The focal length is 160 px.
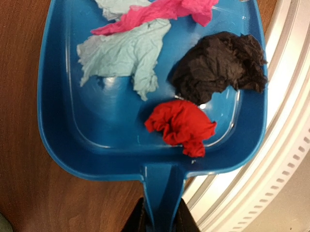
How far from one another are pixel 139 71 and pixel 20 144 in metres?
0.132

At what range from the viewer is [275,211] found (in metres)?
0.169

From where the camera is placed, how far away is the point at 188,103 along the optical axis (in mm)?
77

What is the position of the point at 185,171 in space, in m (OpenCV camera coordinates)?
(0.012, 0.023, 0.071)

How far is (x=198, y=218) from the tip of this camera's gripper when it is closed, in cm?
9.5

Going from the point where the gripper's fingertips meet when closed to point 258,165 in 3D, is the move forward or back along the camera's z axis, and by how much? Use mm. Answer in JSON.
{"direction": "forward", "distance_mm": 40}

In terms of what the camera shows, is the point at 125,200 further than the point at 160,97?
Yes

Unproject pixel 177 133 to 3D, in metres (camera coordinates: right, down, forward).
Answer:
(0.009, 0.006, 0.076)

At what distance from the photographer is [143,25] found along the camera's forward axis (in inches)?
2.84

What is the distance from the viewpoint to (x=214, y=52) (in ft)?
0.225

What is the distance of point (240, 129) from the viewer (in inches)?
3.59

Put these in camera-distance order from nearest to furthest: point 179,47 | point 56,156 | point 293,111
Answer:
1. point 56,156
2. point 179,47
3. point 293,111

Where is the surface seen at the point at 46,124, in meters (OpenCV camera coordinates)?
(-0.051, 0.001, 0.061)

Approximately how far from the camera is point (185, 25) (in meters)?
0.080

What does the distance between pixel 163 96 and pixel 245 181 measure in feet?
0.403

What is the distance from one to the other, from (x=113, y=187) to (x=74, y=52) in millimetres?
112

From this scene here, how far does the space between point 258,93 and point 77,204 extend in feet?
0.609

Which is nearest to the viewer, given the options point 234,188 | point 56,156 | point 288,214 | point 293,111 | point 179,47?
point 56,156

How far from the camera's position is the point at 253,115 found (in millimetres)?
84

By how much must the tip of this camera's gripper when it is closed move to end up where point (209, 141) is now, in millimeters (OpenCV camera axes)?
(30, -40, 3)

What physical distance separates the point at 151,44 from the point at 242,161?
75 mm

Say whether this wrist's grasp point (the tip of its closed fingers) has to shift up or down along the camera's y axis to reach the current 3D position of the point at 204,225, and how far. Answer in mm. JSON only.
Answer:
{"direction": "down", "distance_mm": 72}

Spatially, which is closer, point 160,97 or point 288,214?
point 160,97

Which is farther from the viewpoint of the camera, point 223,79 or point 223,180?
point 223,180

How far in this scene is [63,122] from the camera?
7.8 cm

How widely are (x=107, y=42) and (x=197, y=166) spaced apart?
0.246 feet

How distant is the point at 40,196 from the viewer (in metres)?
0.137
